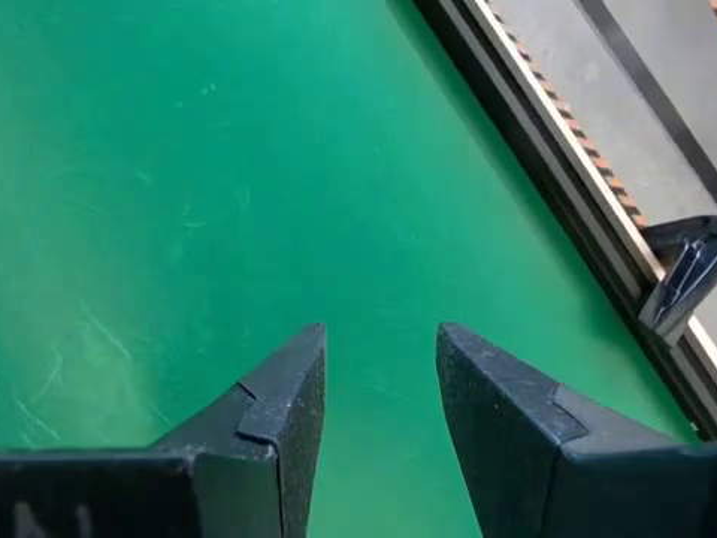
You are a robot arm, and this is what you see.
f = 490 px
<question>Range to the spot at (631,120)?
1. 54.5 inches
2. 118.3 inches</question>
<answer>1</answer>
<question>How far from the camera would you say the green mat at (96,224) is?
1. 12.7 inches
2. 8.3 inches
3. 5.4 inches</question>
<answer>2</answer>
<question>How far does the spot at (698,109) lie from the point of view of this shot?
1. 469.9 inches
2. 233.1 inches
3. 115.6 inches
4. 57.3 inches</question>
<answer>4</answer>
